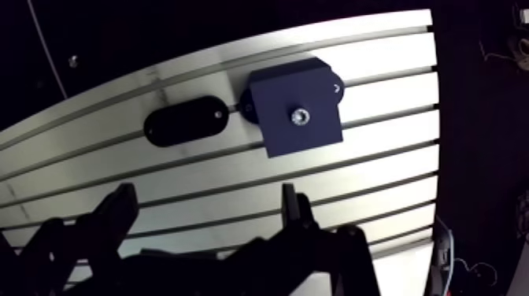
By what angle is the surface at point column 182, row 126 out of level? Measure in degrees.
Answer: 5 degrees
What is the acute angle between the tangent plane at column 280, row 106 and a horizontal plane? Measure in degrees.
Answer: 1 degree
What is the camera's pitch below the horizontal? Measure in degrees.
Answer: 66 degrees
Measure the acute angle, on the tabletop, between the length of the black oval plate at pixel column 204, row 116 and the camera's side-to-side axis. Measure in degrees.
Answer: 13 degrees
